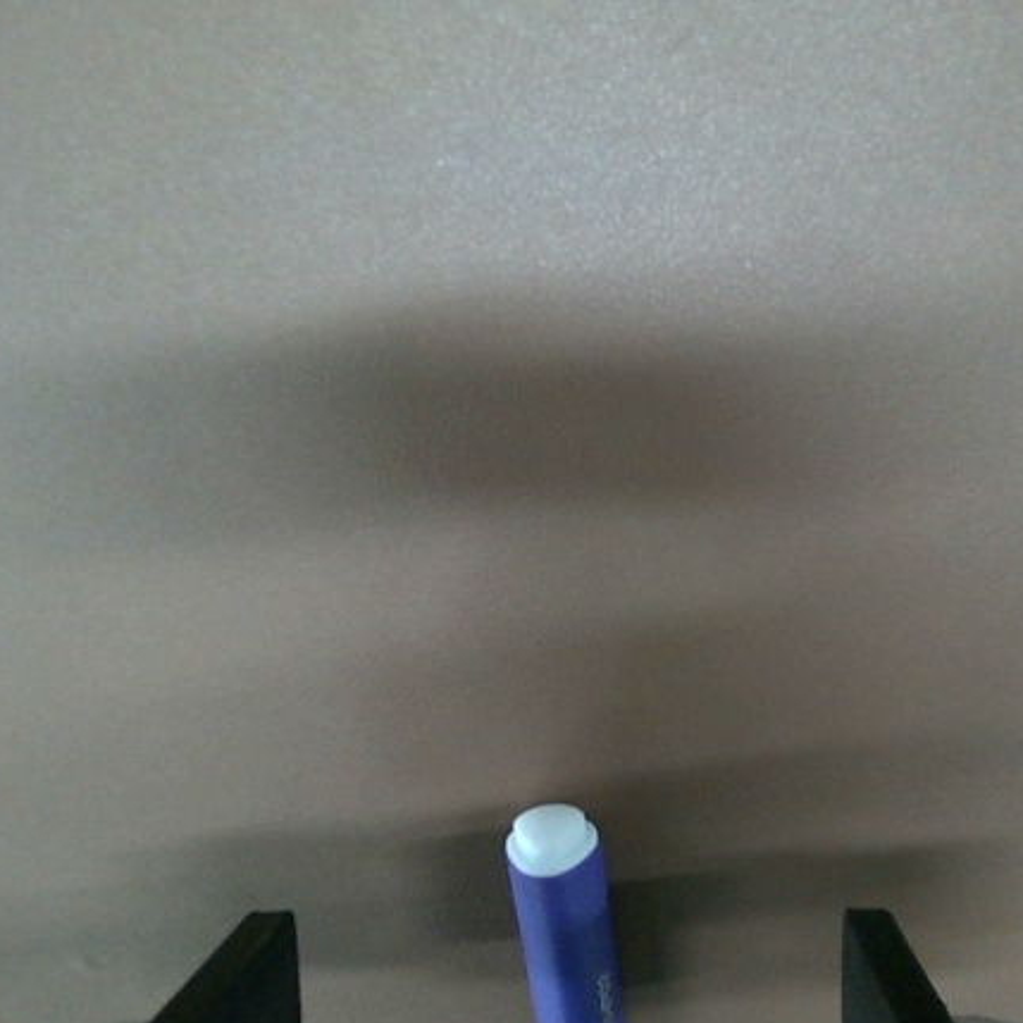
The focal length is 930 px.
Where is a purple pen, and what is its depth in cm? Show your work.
Position in the image: (575, 978)
Edges: (528, 984), (615, 970)
Size in the image = √((615 - 528)² + (984 - 970)²) = 88 px
True size ≈ 1.5 cm
Depth = focal length × true size / size in the image = 930 × 1.5 / 88 = 15.9 cm
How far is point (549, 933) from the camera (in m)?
0.149
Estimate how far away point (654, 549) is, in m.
0.140
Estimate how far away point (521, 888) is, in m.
0.149
